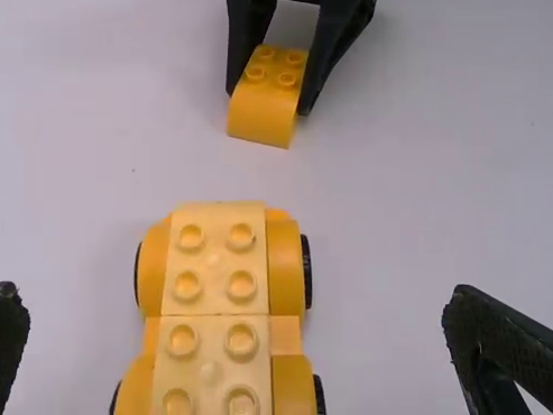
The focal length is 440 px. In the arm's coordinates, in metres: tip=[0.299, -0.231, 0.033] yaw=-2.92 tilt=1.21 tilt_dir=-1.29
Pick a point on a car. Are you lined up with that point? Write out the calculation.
Car: at (214, 265)
Where the gripper would land, going straight down: (250, 357)
Error right in the picture ≈ -0.009 m
Error up in the picture ≈ 0.028 m
Picture right, in the arm's axes = (cos(yaw), sin(yaw)) = (cos(-2.92), sin(-2.92)) = (-0.976, -0.220)
Picture up, in the arm's axes = (-sin(yaw), cos(yaw)) = (0.220, -0.976)
Move = error right × picture right + error up × picture up = -0.009 × (-0.976, -0.220) + 0.028 × (0.220, -0.976) = (0.015, -0.025) m
Target = tip + move = (0.299, -0.231) + (0.015, -0.025) = (0.314, -0.256) m
Distance to move = √(0.015² + (-0.025)²) = 0.029 m
Lined up (within 0.02 m)? 0.029 ≥ 0.02, so no
